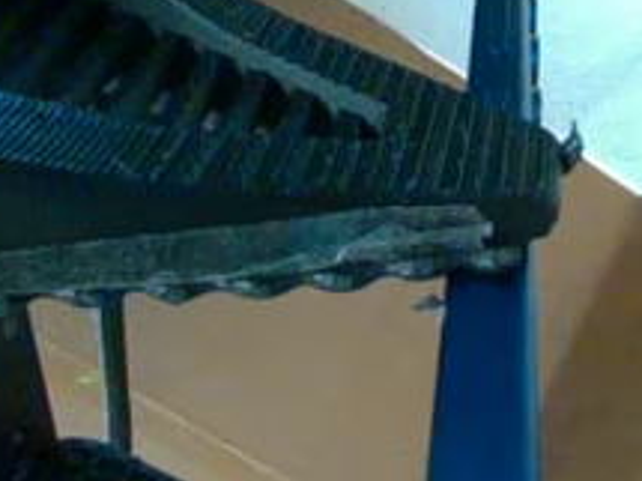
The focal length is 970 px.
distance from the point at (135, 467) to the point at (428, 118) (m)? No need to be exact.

0.10 m

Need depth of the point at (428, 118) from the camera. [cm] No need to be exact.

8 cm

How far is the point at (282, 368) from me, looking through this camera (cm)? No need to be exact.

82 cm

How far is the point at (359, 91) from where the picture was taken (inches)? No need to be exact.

3 in

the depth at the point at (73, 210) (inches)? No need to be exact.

3 in

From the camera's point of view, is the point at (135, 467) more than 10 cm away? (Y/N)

Y

